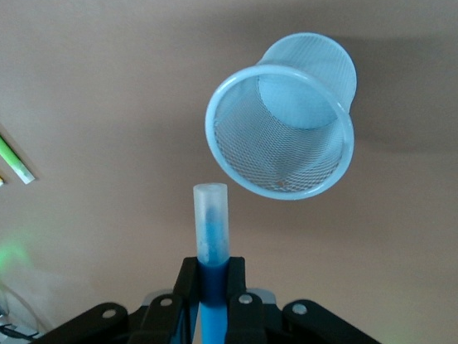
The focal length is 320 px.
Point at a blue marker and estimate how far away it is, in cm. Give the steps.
Pixel: (211, 212)
Edges: (200, 270), (226, 268)
Size in pixels = √((226 - 200)² + (270 - 268)²) = 26 px
Real size ≈ 1.2 cm
Depth = focal length × real size / size in pixels = 320 × 1.2 / 26 = 14.8 cm
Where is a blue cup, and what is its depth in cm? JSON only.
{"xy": [279, 132], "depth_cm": 27.7}
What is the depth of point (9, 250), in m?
0.695
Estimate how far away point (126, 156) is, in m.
0.394
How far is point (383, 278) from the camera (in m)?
0.339
